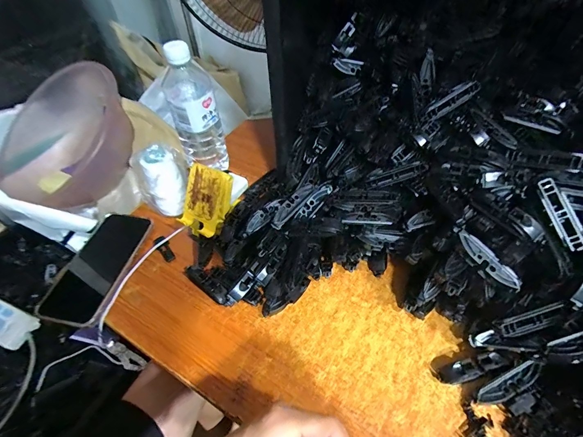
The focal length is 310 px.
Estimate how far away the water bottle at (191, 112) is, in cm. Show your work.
Edges: (176, 39), (205, 165)
Physical span ≈ 20.0 cm
Apparent span = √((205 - 176)² + (165 - 39)²) = 129 px
Distance = focal length × physical span / apparent span = 310 × 20.0 / 129 = 48.1 cm
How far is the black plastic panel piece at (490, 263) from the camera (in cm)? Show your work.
Edges: (458, 232), (519, 289)
Physical span ≈ 8.5 cm
Apparent span = √((519 - 458)² + (289 - 232)²) = 83 px
Distance = focal length × physical span / apparent span = 310 × 8.5 / 83 = 31.7 cm
